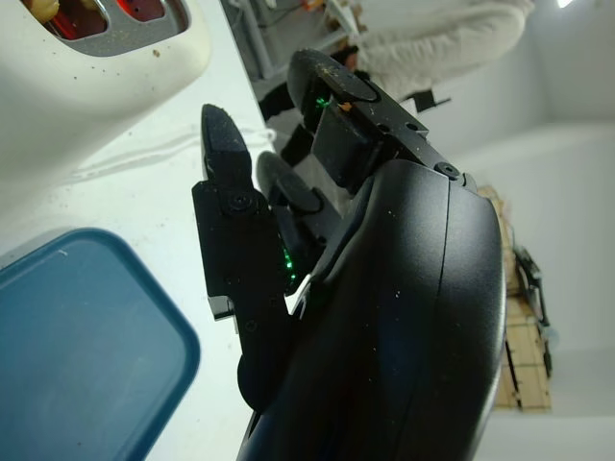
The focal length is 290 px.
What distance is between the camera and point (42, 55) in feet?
0.259

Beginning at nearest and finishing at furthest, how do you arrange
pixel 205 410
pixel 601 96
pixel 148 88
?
pixel 148 88 → pixel 205 410 → pixel 601 96

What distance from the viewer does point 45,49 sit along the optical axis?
0.080 m

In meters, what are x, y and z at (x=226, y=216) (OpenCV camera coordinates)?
(-0.020, -0.003, 0.082)

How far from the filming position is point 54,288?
0.651 ft

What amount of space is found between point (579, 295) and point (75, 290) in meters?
3.736

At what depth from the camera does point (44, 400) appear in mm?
179

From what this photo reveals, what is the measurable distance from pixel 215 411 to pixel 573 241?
3.514 meters

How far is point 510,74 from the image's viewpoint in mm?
2856

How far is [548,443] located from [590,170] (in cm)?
250.2

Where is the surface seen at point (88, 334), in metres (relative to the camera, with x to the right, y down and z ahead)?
(-0.154, 0.080, 0.211)

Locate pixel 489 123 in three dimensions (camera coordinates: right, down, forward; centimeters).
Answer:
(198.1, -105.4, 295.6)

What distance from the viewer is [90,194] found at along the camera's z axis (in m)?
0.239

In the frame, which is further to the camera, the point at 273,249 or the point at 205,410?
the point at 205,410

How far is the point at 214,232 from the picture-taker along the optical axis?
0.079 meters

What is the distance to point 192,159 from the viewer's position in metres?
0.353

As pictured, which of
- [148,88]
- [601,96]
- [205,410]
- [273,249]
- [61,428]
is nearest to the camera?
[273,249]

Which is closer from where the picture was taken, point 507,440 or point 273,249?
point 273,249

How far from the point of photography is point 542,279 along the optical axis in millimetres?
2677

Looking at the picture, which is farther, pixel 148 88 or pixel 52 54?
pixel 148 88

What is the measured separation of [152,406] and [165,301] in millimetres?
86

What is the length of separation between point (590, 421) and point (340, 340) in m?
3.916

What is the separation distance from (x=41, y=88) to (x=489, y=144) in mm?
3632
